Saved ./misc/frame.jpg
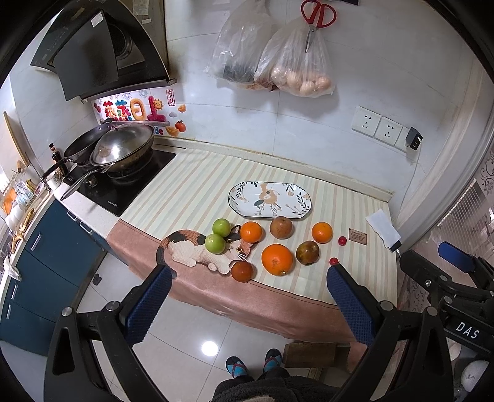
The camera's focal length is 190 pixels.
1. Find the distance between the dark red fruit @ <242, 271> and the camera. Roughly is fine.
445 millimetres.
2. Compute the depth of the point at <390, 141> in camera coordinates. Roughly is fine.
494 millimetres.
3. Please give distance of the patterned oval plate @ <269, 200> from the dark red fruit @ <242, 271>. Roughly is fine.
284 millimetres.
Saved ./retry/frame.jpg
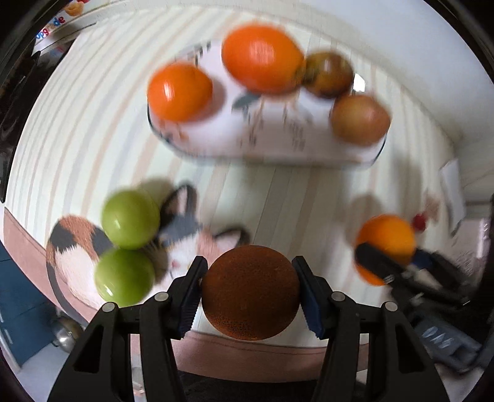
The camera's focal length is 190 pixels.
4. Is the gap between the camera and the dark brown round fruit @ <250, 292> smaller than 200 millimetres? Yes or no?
Yes.
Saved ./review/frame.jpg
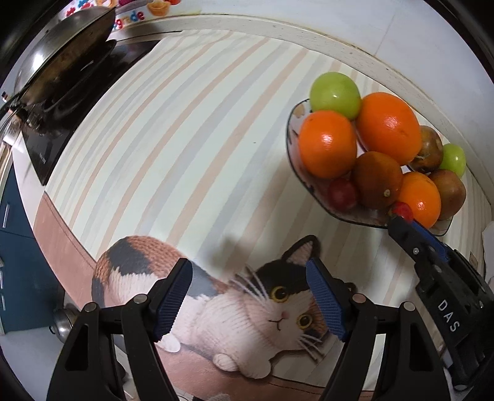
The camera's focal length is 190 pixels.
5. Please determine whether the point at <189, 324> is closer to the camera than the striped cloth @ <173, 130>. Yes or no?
Yes.
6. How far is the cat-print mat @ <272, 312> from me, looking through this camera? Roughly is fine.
158 millimetres.
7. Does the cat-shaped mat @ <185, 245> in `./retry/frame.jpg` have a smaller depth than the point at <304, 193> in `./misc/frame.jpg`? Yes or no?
Yes.
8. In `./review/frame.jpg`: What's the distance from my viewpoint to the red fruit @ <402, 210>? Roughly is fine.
133 millimetres.
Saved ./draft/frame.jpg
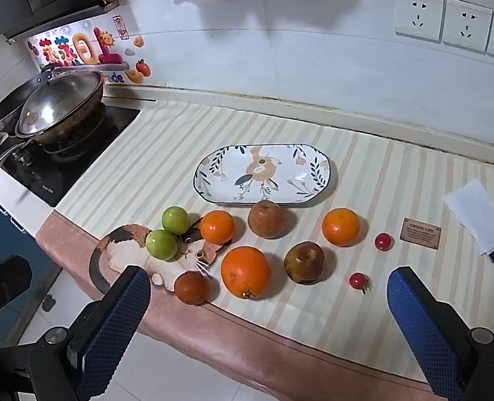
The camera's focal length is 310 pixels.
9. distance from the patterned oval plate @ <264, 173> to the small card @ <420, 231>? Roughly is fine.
332 millimetres.
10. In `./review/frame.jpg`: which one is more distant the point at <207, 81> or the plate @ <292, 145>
The point at <207, 81>.
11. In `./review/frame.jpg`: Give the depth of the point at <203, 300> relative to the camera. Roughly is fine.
162 millimetres.
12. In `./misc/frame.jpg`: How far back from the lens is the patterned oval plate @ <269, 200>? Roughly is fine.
645 millimetres.
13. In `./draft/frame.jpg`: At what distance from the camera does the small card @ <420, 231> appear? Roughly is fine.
499 millimetres.
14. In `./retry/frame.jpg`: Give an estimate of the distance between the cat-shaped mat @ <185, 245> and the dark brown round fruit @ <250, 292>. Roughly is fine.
115 millimetres.
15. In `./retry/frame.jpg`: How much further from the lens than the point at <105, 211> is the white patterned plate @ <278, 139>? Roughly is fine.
60 millimetres.
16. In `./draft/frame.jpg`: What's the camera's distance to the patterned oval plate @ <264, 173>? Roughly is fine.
649 millimetres.
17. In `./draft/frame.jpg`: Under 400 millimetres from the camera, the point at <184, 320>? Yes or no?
No.
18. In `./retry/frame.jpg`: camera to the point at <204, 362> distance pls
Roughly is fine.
174 millimetres.
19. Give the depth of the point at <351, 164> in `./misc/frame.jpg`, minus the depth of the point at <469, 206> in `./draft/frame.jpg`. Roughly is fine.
153 millimetres.
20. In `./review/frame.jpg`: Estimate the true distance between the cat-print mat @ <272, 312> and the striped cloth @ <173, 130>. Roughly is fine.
230 millimetres.
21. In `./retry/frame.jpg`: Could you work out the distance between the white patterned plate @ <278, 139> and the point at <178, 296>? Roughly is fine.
166 millimetres.
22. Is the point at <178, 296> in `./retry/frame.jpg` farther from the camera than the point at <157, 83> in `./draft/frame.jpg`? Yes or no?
No.
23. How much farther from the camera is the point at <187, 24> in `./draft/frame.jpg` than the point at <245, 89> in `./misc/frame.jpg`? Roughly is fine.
105 millimetres.
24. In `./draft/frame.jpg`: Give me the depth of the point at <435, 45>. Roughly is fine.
446 millimetres.
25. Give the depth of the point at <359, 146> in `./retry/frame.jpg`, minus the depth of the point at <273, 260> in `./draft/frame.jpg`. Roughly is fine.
-360 millimetres.
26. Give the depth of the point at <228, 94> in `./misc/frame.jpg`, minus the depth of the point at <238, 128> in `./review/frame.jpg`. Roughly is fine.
402 millimetres.
